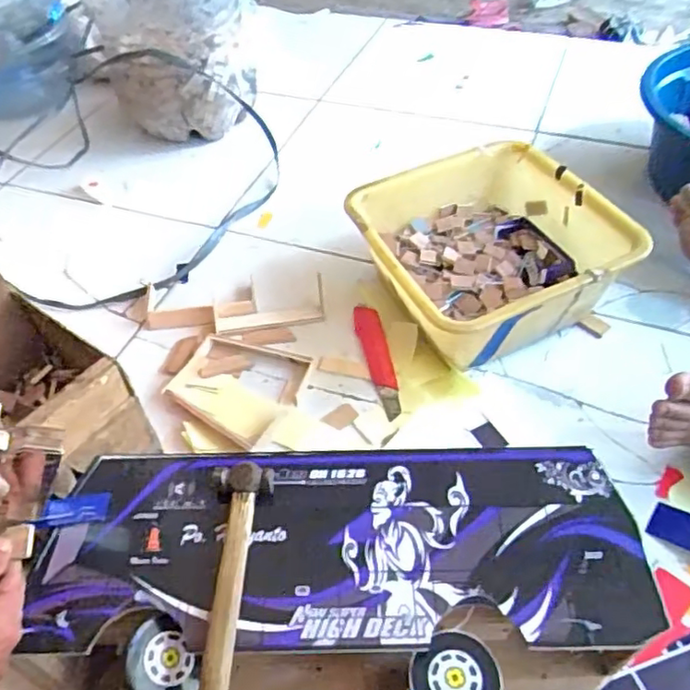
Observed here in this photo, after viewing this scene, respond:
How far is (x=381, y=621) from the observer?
17.26 inches

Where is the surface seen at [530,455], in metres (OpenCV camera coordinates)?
(0.152, 0.090, 0.518)

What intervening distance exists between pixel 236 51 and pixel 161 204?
0.929 feet

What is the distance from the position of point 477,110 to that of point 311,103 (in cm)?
30.4

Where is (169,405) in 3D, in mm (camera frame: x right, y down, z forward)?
(-199, 69, 720)

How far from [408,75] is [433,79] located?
67 millimetres

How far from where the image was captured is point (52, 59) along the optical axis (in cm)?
117.4

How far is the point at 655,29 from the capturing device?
1.41m

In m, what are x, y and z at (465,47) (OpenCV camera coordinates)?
(0.232, -0.574, 1.225)

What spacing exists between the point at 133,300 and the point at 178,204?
0.21 metres

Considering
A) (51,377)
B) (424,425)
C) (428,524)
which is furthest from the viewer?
(424,425)

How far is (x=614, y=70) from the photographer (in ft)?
3.56

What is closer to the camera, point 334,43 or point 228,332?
point 228,332

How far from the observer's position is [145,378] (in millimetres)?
766

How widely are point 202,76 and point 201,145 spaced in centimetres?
12.7

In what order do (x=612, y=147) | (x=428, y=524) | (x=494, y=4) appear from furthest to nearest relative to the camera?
(x=494, y=4) → (x=612, y=147) → (x=428, y=524)

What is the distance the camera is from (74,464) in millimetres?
559

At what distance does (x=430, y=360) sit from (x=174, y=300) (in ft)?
1.13

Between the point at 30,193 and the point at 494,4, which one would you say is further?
the point at 494,4

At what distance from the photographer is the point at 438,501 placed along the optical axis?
49.6cm

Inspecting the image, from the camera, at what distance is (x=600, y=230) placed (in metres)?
0.73

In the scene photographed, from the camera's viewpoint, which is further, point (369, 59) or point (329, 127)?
point (369, 59)

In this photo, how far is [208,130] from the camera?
3.475ft
